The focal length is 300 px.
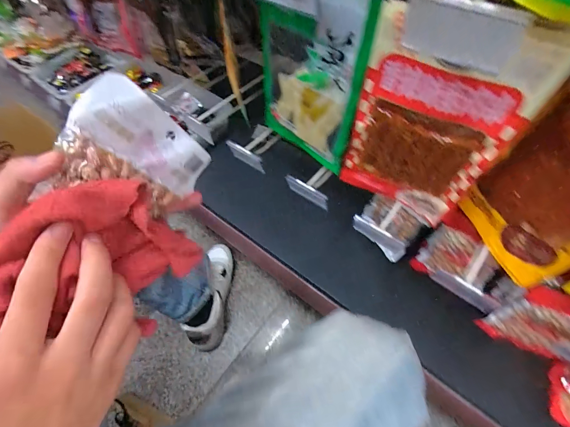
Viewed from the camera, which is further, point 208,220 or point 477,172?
point 208,220

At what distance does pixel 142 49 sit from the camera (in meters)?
0.657

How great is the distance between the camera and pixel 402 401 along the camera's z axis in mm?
243

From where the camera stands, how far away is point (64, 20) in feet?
3.845

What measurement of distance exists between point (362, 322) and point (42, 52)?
5.187 feet

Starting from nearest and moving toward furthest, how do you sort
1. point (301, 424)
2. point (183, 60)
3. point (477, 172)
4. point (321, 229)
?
1. point (301, 424)
2. point (477, 172)
3. point (183, 60)
4. point (321, 229)

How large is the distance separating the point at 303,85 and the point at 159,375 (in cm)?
74.4

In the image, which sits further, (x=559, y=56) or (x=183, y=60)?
(x=183, y=60)

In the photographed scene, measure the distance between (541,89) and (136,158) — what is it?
1.145 ft

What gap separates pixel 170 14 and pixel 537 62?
1.886 ft

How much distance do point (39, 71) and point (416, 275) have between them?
146.8 centimetres

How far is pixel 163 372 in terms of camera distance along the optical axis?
2.431 ft

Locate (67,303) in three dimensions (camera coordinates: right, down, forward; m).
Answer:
(-0.137, 0.057, 0.187)

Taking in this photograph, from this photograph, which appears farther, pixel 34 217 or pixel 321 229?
pixel 321 229

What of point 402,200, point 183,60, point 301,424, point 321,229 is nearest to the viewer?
point 301,424

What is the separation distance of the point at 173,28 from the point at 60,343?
625mm

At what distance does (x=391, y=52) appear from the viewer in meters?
0.306

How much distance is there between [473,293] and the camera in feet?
1.343

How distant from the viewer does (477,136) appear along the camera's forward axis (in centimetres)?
32.4

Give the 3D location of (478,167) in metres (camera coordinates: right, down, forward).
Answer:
(0.220, -0.052, 0.342)

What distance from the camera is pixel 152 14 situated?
0.587 metres

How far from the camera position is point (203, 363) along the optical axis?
74.4 centimetres

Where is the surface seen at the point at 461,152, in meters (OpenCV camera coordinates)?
(0.204, -0.070, 0.348)
